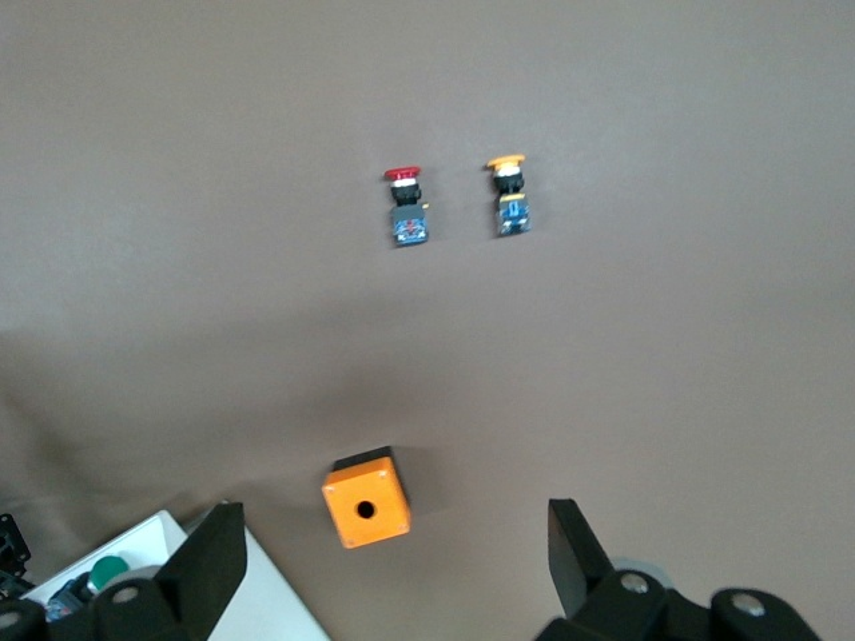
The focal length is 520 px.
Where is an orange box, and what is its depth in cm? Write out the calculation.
Pixel: (364, 490)
Opposite edges: (353, 457), (378, 540)
Size in the image = sqrt((378 - 353)**2 + (540 - 457)**2) = 87 px
True size ~ 9.5 cm
Distance = focal length * true size / size in the image = 520 * 9.5 / 87 = 56.8 cm
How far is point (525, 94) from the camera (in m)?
0.530
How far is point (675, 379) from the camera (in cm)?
58.6
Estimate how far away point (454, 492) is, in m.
0.616
